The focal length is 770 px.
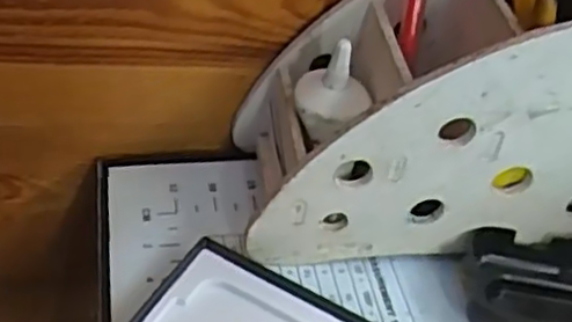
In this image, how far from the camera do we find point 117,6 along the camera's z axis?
0.340 metres

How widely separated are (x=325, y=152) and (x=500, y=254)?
0.107 meters

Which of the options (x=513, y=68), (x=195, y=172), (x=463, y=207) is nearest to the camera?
(x=513, y=68)

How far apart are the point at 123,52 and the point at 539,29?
183 millimetres

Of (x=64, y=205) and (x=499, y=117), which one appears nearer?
(x=499, y=117)

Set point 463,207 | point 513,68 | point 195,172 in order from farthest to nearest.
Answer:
point 195,172 > point 463,207 > point 513,68

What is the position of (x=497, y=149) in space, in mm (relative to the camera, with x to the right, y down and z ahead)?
(87, -5, 328)

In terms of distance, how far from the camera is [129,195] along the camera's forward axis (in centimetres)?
37.7

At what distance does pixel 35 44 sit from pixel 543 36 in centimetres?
21.6

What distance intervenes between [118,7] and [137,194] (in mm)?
93

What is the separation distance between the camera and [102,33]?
347 mm

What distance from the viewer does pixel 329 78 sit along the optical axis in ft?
1.093

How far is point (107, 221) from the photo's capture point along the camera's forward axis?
1.206 feet

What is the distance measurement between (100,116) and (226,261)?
10.1cm

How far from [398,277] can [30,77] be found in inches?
7.74

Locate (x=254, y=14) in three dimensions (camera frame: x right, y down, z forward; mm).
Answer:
(-15, -68, 356)

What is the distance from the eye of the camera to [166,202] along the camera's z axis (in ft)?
1.237

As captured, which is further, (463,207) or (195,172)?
(195,172)

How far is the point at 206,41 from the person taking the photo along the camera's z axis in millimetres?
362

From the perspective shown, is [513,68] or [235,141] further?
[235,141]

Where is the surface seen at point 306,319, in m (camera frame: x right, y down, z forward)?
(0.008, 0.067, 0.336)

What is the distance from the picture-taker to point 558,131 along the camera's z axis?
0.326 metres

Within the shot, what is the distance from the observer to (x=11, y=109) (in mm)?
369
